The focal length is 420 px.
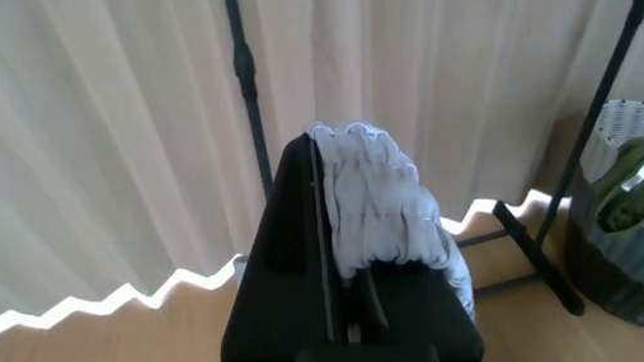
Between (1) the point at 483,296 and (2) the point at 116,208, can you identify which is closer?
(2) the point at 116,208

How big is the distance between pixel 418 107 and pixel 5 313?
1.248m

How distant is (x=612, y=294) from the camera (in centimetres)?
109.9

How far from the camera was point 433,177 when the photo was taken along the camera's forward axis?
1.121 metres

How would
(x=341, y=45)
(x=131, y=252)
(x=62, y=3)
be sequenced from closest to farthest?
(x=62, y=3) < (x=341, y=45) < (x=131, y=252)

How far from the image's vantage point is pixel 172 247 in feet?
3.496

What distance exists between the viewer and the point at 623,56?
0.836 m

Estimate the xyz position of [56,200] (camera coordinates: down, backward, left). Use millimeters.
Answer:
(43, -863, 584)

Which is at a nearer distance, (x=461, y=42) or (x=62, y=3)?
(x=62, y=3)

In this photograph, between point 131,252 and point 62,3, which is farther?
point 131,252

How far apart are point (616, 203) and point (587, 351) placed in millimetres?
456

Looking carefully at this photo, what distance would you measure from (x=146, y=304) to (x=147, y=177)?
0.526m

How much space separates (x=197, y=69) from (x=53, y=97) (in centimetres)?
25.8

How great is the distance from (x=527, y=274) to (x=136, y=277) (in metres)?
1.126

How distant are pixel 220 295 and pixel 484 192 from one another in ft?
2.770

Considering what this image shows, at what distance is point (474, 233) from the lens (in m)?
1.348

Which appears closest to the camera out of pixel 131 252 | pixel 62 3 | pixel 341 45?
pixel 62 3

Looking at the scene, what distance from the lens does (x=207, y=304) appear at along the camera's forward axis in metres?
1.235

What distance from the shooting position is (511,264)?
1.301 m

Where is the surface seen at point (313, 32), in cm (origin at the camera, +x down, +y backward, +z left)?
(-28.6, -78.0, 1.8)

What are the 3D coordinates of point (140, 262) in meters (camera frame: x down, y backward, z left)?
(0.219, -1.082, 0.490)

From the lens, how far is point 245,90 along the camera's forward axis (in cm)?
68.4

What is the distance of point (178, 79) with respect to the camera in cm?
73.0
